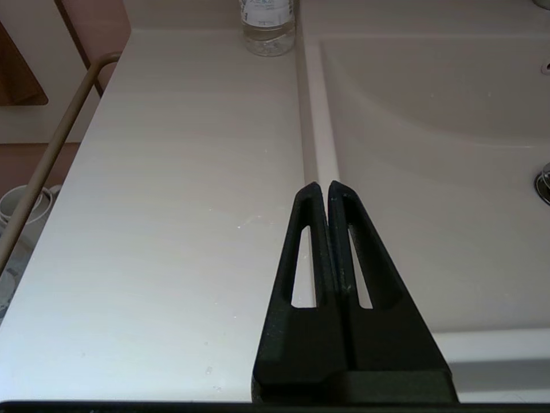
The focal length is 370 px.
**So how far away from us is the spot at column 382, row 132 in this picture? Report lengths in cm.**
41.9 centimetres

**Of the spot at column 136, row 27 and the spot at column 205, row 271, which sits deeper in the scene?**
The spot at column 136, row 27

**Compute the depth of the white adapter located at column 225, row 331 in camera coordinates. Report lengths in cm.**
No white adapter visible

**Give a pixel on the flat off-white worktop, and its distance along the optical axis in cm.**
column 165, row 189, 33.3 centimetres

